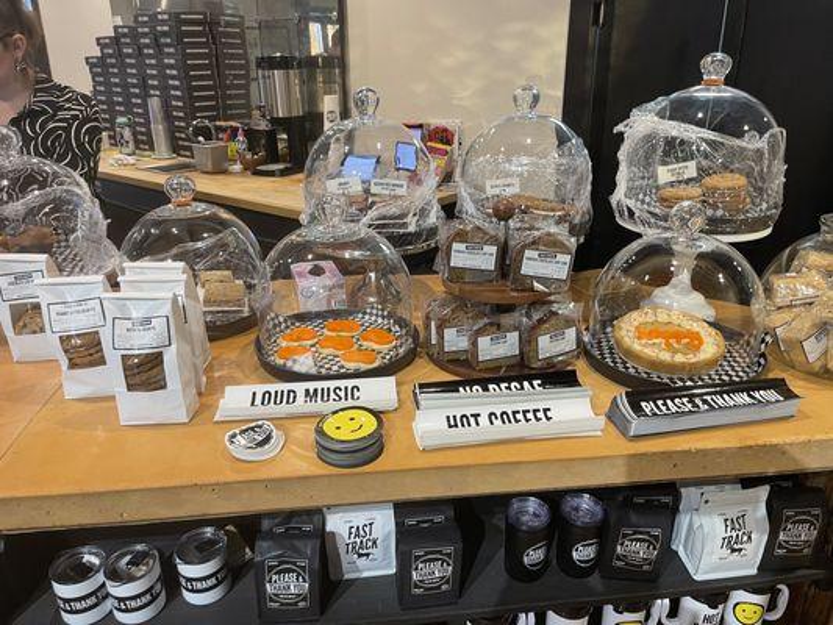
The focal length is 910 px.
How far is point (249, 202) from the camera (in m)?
2.546
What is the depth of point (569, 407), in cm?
126.0
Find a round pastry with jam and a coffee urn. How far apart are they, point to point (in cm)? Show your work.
Round pastry with jam: at (668, 341), depth ≈ 137.7 cm
Coffee urn: at (283, 110), depth ≈ 291.4 cm
Gap across the image ≈ 106.8 cm
Depth gap = 291.4 - 137.7 = 153.7 cm
Total distance = sqrt(gap across the image^2 + depth gap^2) = sqrt(106.8^2 + 153.7^2) = 187.2 cm
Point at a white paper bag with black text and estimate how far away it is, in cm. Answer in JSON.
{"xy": [77, 332], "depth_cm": 124.2}
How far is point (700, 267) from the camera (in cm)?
155.5
